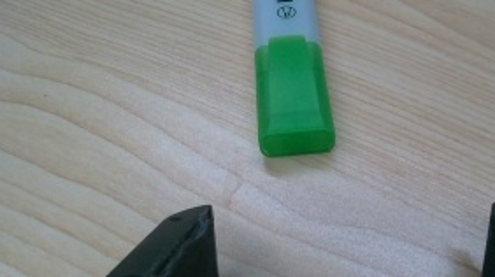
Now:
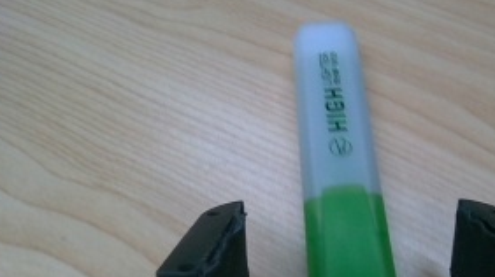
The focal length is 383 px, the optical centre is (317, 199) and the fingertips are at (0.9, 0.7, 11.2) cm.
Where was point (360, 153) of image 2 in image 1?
[303, 15]
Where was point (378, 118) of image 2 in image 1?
[324, 7]
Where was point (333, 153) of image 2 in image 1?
[279, 16]
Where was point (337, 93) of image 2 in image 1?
out of view
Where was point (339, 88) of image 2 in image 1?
out of view
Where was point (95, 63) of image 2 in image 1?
out of view
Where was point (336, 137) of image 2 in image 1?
[282, 6]
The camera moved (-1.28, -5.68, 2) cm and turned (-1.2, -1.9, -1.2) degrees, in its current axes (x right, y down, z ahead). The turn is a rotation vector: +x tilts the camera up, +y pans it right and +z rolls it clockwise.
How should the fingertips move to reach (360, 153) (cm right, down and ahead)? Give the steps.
In image 1: (303, 15)
Lens distortion: small
With the camera's turn undone = (303, 15) rotated by (1.2, 1.9, 1.2) degrees = (320, 5)
Parallax in y = 5 − 153 = -148 px
Pixels from centre = 5 − 199 = -194 px
Depth = (focal length × move down − pixels from centre × move ahead) / parallax = (383 × (-5.68) − (-194) × 2) / (-148) = (-2175.44 − (-388)) / (-148) = -1787.44 / (-148) = 12.1 cm
Right of the camera = (x − centre x) × depth / focal length = (360 − 317) × 12.1 / 383 = 1.4 cm
Down from the camera = (y − centre y) × depth / focal length = (153 − 199) × 12.1 / 383 = -1.5 cm
From the fingertips = (right, down, depth) − fingertips = (1.4, -1.5, 12.1) − (0.9, 0.7, 11.2) = (0.5, -2.2, 0.9) cm
Between the fingers? maybe
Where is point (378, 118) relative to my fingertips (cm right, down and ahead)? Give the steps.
In image 1: (324, 7)
Lens distortion: small
With the camera's turn undone = (324, 7) rotated by (1.2, 1.9, 1.2) degrees = (341, -3)
Parallax in y = -3 − 118 = -121 px
Pixels from centre = -3 − 199 = -202 px
Depth = (focal length × move down − pixels from centre × move ahead) / parallax = (383 × (-5.68) − (-202) × 2) / (-121) = (-2175.44 − (-404)) / (-121) = -1771.44 / (-121) = 14.6 cm
Right of the camera = (x − centre x) × depth / focal length = (378 − 317) × 14.6 / 383 = 2.3 cm
Down from the camera = (y − centre y) × depth / focal length = (118 − 199) × 14.6 / 383 = -3.1 cm
From the fingertips = (right, down, depth) − fingertips = (2.3, -3.1, 14.6) − (0.9, 0.7, 11.2) = (1.4, -3.8, 3.4) cm
Between the fingers? no
